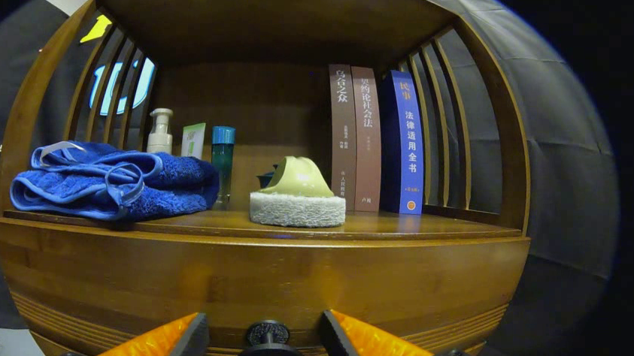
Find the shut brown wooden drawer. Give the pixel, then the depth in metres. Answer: (x=260, y=292), 0.119 metres
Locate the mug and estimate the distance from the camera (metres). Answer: No mug in view, so I can't say.
